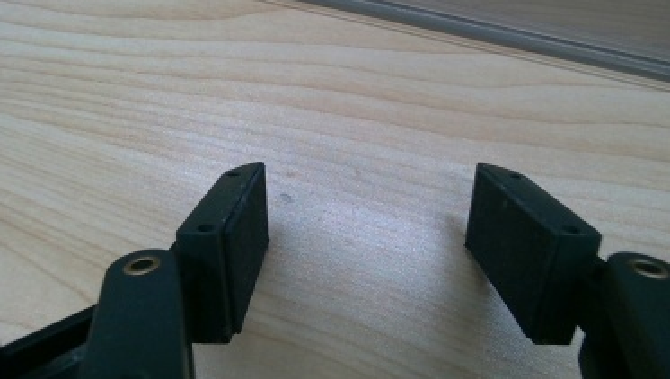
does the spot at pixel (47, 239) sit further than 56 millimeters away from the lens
yes
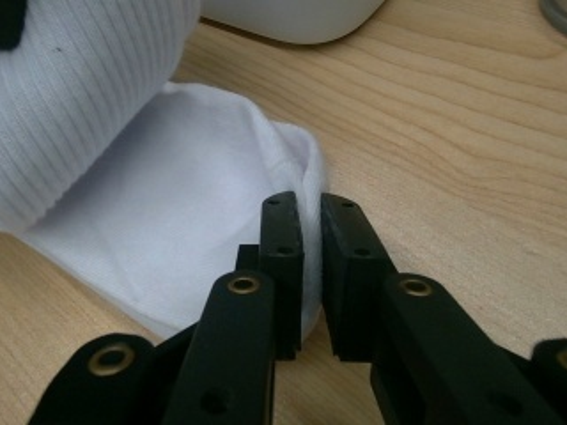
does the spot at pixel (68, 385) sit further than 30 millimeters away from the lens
yes
